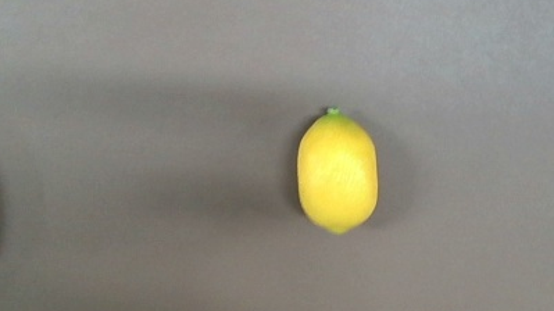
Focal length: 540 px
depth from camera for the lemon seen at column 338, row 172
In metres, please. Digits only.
0.372
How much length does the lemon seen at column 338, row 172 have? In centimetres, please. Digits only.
9.1
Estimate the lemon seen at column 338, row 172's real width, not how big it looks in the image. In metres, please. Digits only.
0.058
